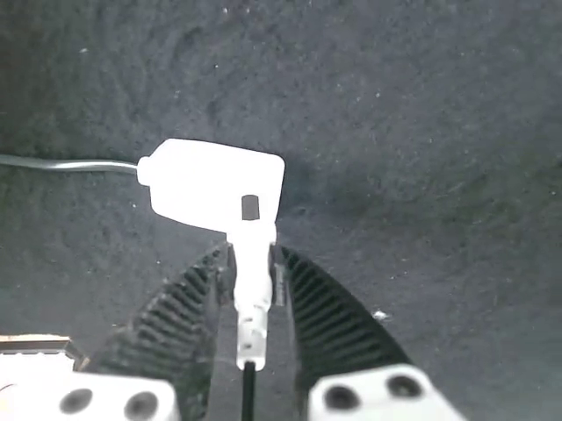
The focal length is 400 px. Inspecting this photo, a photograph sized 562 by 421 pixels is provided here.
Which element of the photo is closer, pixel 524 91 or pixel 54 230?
pixel 524 91

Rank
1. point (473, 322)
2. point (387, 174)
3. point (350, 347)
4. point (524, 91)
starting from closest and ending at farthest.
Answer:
point (350, 347) → point (524, 91) → point (387, 174) → point (473, 322)

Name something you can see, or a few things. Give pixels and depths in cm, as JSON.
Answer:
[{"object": "boxy white outlet socket", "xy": [214, 189], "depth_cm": 15.2}, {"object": "slim white plastic two-prong plug", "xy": [253, 303], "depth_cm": 12.7}]

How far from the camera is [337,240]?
0.586 ft

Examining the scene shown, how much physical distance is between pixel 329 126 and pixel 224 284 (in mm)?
71

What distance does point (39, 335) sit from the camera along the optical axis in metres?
0.243

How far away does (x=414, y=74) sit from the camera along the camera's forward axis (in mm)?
137

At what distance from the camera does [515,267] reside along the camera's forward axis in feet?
0.574

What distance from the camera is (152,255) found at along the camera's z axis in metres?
0.196

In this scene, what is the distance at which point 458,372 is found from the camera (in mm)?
215

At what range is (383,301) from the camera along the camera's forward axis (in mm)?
194

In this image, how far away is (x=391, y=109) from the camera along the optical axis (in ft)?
0.474

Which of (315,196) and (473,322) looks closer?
(315,196)

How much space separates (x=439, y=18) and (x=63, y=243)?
7.48 inches

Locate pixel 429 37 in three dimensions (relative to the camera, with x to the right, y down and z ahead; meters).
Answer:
(0.050, -0.055, 0.131)

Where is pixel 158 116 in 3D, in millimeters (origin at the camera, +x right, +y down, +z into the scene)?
(-46, -35, 156)

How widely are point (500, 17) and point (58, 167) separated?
0.177 meters

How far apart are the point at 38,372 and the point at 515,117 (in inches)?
11.46
